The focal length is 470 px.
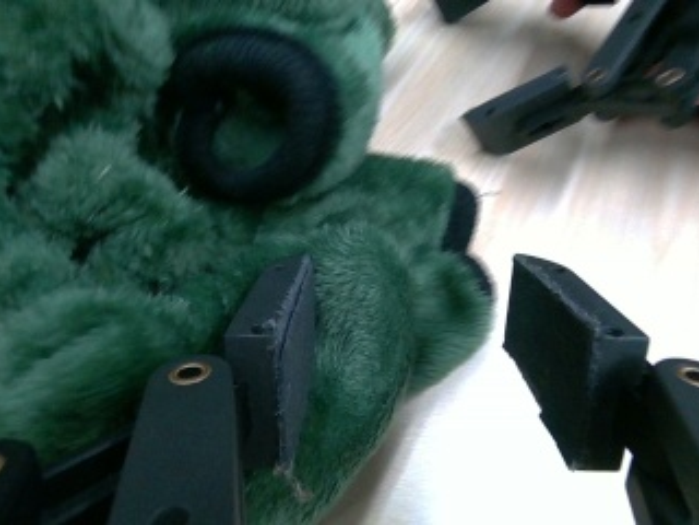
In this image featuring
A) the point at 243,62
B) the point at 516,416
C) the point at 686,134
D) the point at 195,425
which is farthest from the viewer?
the point at 686,134

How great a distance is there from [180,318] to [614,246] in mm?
166

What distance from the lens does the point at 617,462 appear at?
7.3 centimetres

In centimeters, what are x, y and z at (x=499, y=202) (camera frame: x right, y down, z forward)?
(5.9, -2.4, 18.3)

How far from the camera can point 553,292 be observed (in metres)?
0.082

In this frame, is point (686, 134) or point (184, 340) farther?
point (686, 134)

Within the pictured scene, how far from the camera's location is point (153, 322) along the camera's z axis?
0.081 m

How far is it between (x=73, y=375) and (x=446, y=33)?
9.05 inches

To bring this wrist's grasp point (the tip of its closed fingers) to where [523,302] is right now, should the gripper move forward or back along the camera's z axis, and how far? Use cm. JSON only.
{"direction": "back", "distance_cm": 1.7}

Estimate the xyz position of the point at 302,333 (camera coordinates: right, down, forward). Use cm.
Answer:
(-0.8, 1.3, 8.6)

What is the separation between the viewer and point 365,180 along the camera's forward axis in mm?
139

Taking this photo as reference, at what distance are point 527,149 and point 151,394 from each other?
185 millimetres

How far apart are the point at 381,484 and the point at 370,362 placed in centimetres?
5.0

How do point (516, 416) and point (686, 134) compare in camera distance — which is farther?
point (686, 134)

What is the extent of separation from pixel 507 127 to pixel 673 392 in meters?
0.136

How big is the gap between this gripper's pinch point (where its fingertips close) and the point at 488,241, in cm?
7.1

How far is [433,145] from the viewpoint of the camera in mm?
194

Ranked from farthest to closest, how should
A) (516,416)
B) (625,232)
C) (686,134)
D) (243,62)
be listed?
(686,134)
(625,232)
(516,416)
(243,62)

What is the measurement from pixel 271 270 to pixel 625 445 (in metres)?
0.068

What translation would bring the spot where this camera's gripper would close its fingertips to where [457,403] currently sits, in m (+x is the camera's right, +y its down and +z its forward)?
(0.017, 0.035, 0.027)

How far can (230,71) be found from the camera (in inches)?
4.60

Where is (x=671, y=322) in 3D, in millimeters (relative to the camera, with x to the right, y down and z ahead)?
(117, 22, 166)

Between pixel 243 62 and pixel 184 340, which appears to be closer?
pixel 184 340

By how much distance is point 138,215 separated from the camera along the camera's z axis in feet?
0.358

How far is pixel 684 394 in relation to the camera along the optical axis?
0.060 m

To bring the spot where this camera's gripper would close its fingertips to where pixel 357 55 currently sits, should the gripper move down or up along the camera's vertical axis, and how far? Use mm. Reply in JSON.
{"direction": "up", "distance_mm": 61}

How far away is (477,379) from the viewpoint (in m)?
0.143
